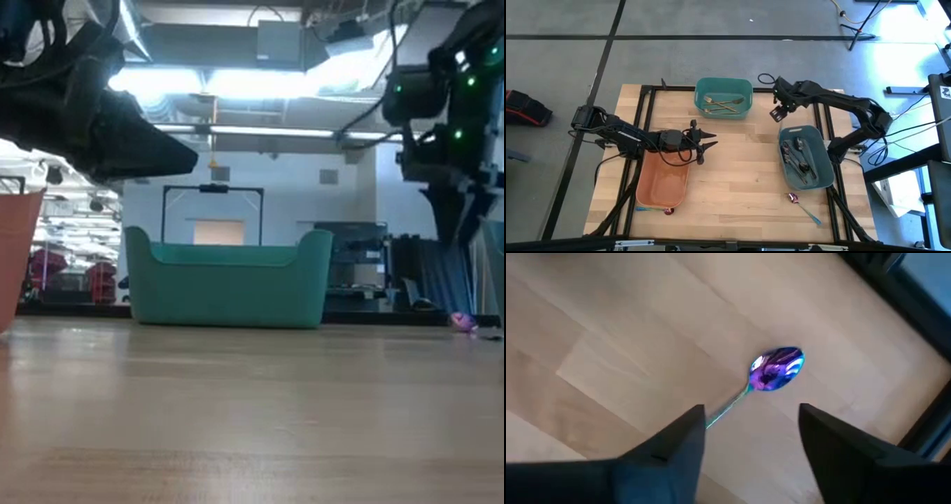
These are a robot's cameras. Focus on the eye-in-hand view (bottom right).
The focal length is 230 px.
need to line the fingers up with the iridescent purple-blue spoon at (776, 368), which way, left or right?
right
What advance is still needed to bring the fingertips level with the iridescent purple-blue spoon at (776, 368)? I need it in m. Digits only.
0.099
